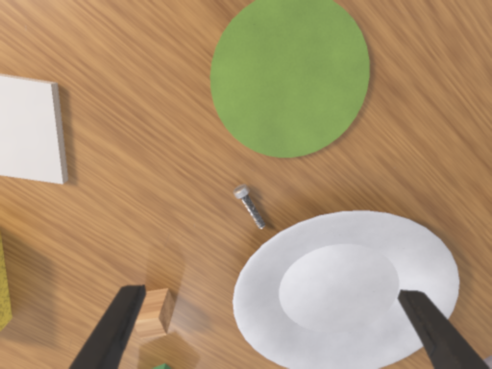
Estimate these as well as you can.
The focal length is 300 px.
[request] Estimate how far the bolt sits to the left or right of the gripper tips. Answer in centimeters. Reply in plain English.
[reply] I'd say 0.7 centimetres to the left.
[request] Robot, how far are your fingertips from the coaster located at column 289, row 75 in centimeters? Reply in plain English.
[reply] Looks like 13.3 centimetres.
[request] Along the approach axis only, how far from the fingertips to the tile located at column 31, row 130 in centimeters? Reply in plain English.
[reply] Looks like 11.9 centimetres.
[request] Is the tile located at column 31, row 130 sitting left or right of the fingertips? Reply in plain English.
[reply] Left, as far as I can tell.
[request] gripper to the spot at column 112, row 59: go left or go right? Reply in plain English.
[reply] Left, that's it.
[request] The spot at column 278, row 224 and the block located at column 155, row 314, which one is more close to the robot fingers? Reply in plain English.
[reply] The closer one is the spot at column 278, row 224.
